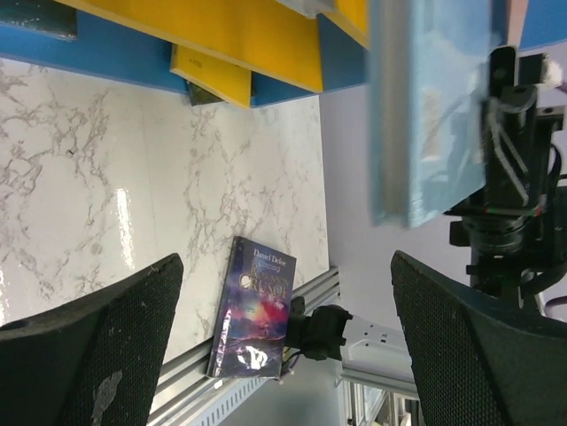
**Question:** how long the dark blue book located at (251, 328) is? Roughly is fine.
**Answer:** Somewhere around 214 millimeters.

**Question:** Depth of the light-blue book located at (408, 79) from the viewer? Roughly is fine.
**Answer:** That's 81 millimeters.

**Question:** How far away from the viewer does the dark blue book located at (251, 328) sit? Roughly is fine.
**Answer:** The camera is 569 millimeters from the dark blue book located at (251, 328).

